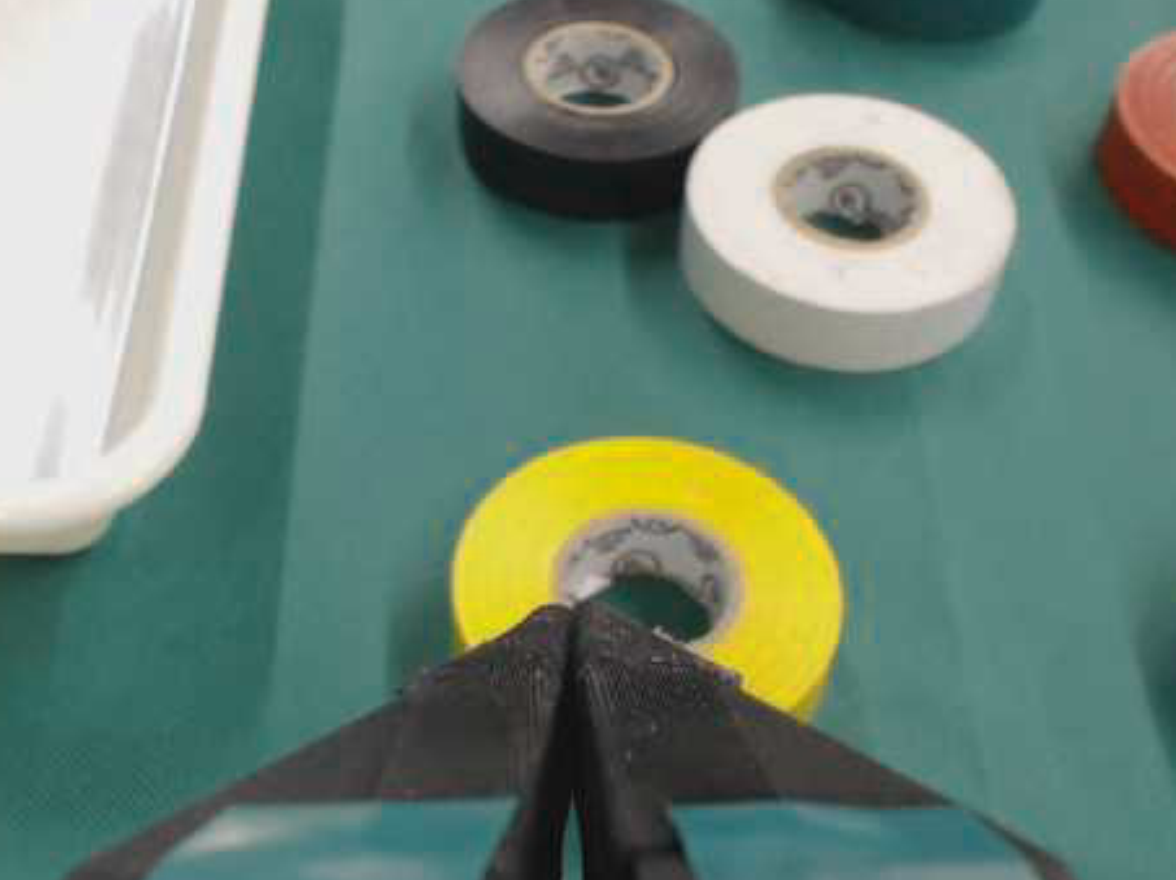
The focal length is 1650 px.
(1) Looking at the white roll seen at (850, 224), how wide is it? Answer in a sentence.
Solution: I'd say 75 mm.
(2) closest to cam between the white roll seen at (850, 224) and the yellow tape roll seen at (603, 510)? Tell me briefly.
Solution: Should be the yellow tape roll.
